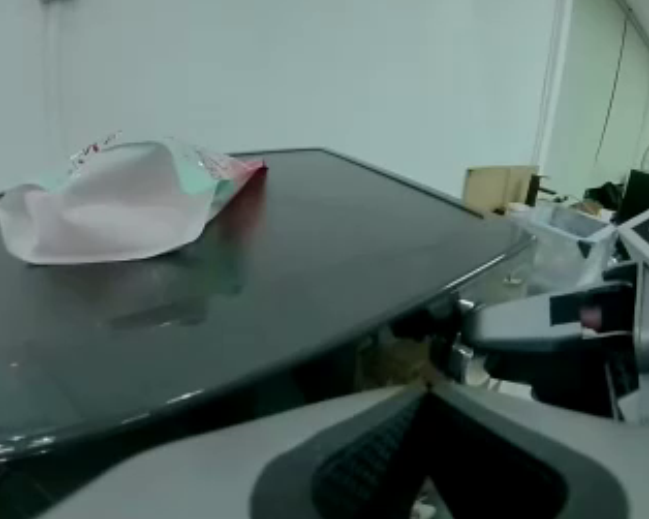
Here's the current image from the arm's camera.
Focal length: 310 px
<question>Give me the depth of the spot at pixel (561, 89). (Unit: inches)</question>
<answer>The depth is 59.9 inches.</answer>
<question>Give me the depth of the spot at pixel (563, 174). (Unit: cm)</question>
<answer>I'd estimate 198.2 centimeters.</answer>
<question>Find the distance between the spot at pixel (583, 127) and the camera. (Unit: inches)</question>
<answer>The spot at pixel (583, 127) sits about 72.9 inches away.</answer>
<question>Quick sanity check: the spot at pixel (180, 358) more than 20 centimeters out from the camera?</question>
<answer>no</answer>
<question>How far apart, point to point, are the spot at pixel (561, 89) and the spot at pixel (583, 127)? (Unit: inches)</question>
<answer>approx 25.5 inches</answer>
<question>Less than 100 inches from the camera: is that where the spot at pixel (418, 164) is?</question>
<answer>yes</answer>
